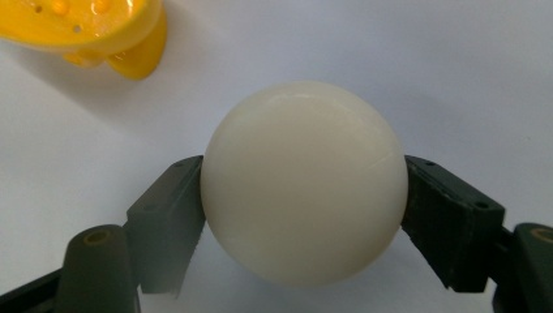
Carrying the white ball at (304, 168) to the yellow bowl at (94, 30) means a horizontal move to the left in the frame.
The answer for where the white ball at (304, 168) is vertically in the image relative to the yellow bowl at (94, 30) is down.
